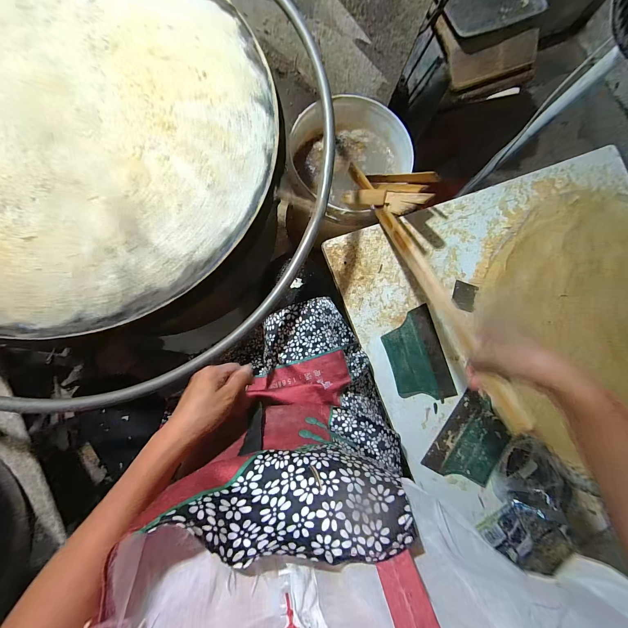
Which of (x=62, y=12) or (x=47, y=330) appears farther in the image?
(x=62, y=12)

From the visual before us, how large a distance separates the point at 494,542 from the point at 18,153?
102.3 cm

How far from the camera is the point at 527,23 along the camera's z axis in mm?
914

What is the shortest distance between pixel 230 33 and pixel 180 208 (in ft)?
0.97

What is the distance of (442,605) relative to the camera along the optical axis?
0.576 ft

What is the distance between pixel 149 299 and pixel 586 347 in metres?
0.86

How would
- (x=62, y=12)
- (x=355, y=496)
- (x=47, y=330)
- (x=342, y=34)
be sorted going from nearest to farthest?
(x=355, y=496) → (x=47, y=330) → (x=62, y=12) → (x=342, y=34)

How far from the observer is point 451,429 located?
0.59 metres

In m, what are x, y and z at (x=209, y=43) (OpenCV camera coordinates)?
(-0.164, -0.422, 0.453)

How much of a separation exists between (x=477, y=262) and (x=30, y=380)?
56.34 inches

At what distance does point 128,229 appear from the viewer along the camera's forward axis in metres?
0.41

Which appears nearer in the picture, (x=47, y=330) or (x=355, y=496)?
(x=355, y=496)

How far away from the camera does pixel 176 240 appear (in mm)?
418

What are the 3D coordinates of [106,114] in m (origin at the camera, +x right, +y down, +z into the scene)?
(-0.305, -0.293, 0.426)

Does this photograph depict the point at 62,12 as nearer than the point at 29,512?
Yes

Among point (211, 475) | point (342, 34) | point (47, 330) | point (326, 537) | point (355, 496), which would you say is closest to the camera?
point (326, 537)

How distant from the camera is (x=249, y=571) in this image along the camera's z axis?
202 mm

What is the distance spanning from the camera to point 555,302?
634 millimetres

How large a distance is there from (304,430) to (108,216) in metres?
0.41

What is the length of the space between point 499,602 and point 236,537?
170mm

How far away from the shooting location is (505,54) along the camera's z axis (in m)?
0.91

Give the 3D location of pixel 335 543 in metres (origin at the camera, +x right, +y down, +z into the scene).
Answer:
(0.015, 0.158, 0.200)

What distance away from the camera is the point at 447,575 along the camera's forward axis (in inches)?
7.31
